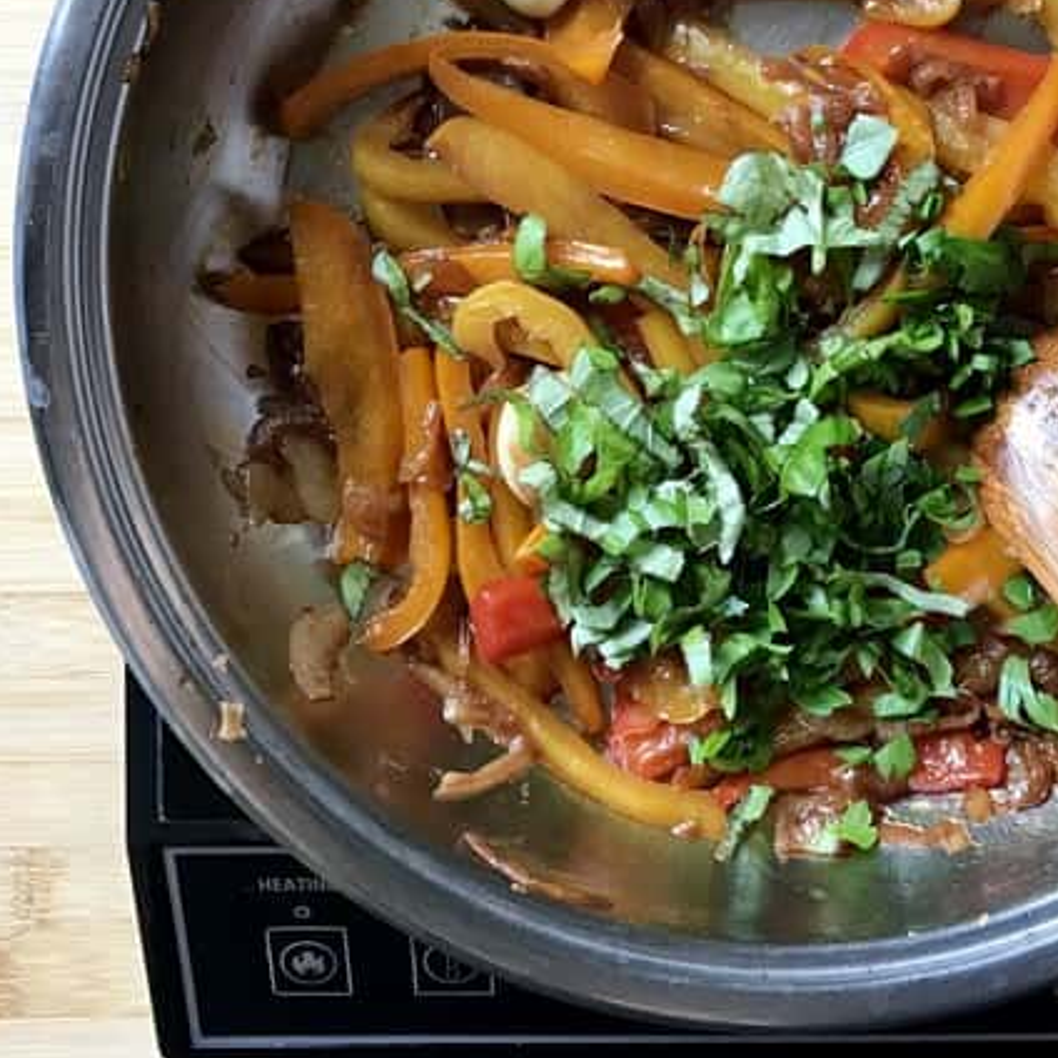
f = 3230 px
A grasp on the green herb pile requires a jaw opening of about 98 mm.
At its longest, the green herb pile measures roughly 139 mm.
